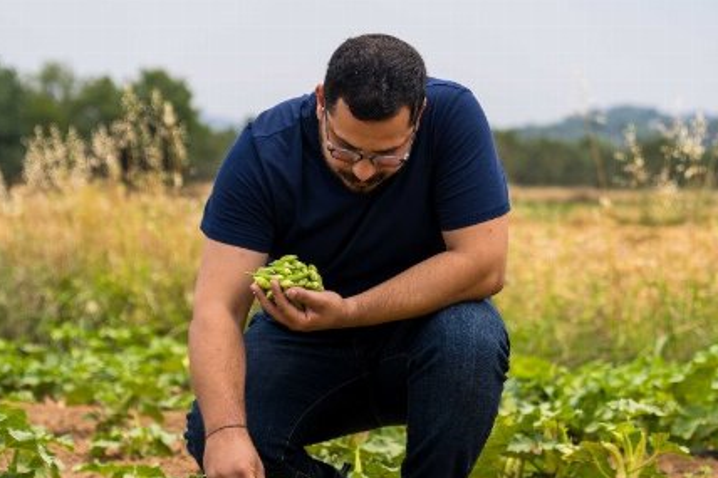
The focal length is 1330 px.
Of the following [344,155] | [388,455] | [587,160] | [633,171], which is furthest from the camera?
[587,160]

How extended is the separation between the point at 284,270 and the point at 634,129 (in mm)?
4596

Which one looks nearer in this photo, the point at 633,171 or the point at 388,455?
the point at 388,455

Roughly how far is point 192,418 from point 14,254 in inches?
242

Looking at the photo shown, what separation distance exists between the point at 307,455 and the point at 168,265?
5361 mm

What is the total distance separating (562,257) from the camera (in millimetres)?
8052

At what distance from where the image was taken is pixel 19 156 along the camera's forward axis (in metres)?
36.2

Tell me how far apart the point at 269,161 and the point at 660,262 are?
13.6 ft

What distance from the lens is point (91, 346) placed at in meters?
7.53

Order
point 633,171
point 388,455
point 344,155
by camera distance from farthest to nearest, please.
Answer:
point 633,171, point 388,455, point 344,155

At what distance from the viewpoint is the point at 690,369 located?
15.7ft

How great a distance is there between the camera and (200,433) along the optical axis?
3.53m

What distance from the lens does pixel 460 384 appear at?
3316 millimetres

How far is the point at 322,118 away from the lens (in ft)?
11.0

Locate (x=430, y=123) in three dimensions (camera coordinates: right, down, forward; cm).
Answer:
(18, -30, 346)

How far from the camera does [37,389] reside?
6708 millimetres

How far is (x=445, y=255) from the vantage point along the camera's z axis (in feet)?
11.1

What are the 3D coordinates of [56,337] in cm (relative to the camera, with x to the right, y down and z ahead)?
(-176, 58, 778)

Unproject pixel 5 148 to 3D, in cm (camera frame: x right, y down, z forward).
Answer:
(-964, -246, 3697)

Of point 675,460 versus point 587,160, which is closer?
point 675,460

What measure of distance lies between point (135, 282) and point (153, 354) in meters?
1.44

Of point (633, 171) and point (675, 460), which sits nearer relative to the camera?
point (675, 460)

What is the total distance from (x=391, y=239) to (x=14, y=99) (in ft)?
121
